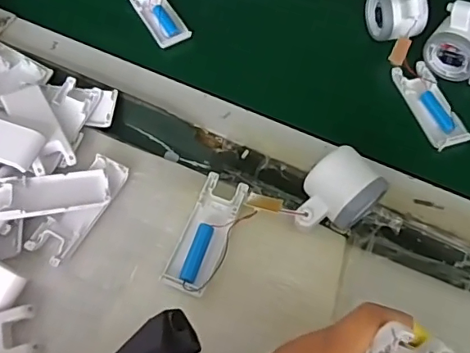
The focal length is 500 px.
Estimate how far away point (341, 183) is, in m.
0.42
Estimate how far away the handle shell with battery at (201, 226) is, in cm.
43.7
